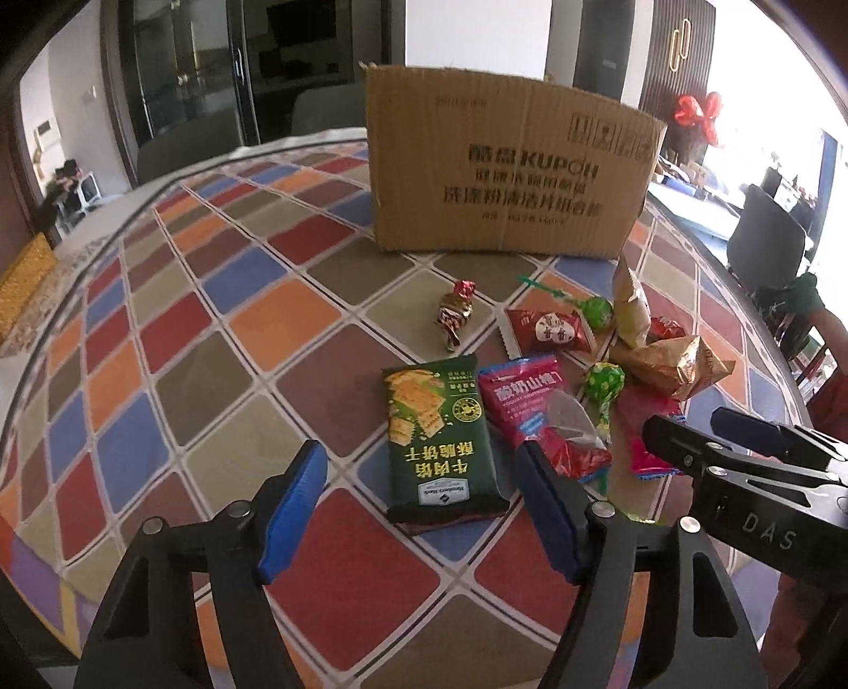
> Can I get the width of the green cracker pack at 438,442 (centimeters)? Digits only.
4.6
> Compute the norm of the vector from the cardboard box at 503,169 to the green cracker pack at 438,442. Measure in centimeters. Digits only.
18.7
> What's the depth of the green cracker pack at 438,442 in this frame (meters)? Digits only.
0.143
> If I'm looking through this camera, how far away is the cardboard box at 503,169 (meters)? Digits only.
0.197
